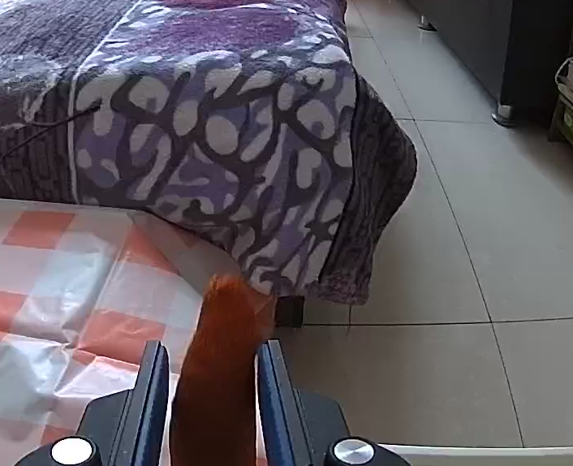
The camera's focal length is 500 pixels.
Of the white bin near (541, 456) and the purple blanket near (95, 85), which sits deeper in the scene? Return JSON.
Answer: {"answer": "purple blanket"}
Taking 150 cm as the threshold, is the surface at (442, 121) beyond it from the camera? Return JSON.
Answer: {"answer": false}
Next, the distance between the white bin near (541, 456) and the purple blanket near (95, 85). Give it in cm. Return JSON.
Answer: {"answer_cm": 48.9}
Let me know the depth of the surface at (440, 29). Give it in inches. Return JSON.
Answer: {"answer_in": 56.2}
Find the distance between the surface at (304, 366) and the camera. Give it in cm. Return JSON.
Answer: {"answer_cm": 62.0}
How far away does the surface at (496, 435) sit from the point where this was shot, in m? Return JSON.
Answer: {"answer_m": 0.540}
